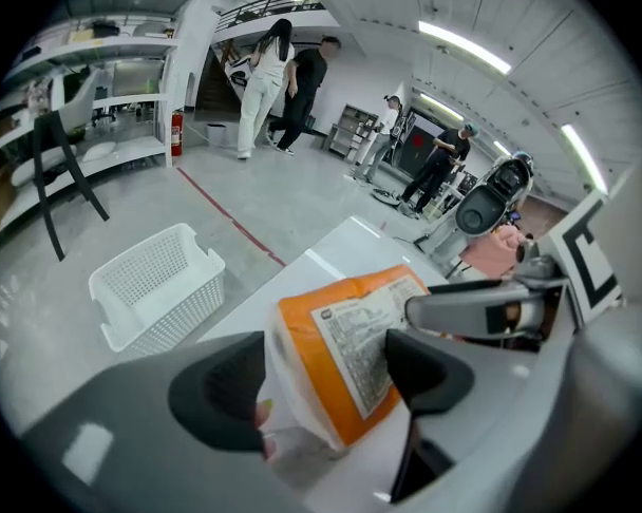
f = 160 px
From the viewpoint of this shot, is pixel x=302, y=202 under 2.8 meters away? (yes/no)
yes
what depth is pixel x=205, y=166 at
1.12 meters
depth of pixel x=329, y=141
3.39 meters
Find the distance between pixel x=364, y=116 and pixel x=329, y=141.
1.03 meters
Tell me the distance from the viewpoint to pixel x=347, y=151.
3.31 meters
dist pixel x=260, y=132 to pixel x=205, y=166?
1.40 meters
